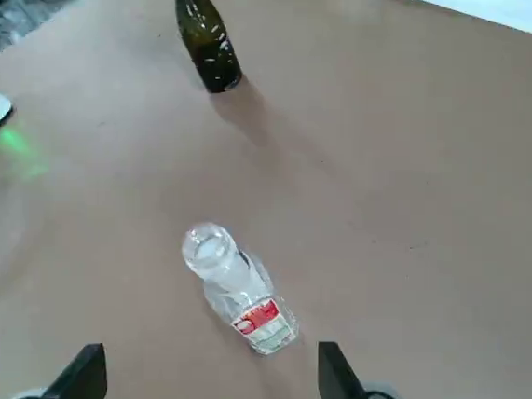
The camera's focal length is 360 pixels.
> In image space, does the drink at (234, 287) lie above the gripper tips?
Yes.
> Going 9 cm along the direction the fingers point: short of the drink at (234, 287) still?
Yes.
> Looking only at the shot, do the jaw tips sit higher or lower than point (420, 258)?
Lower.
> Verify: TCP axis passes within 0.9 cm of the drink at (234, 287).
No.
